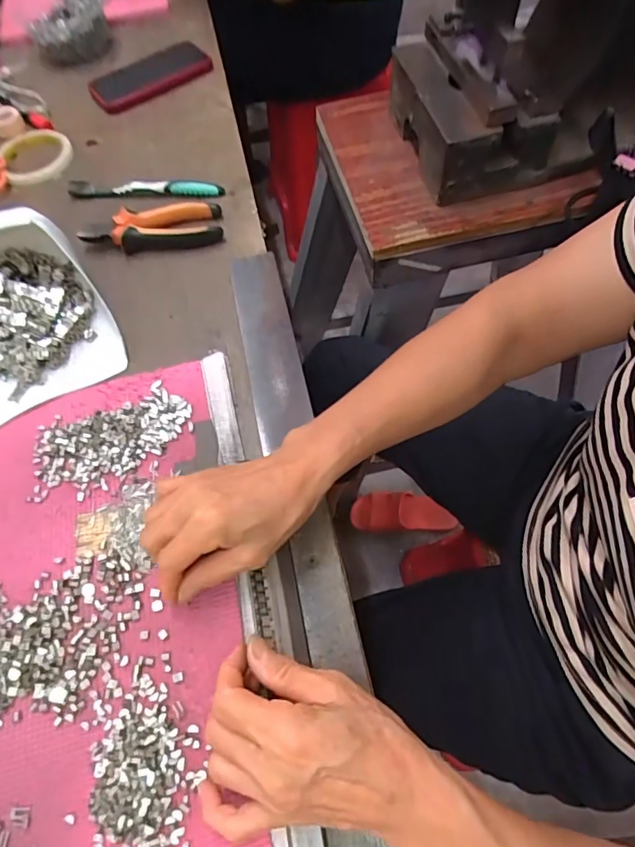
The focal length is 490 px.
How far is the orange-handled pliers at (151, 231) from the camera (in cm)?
53.3
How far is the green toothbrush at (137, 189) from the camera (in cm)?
57.7
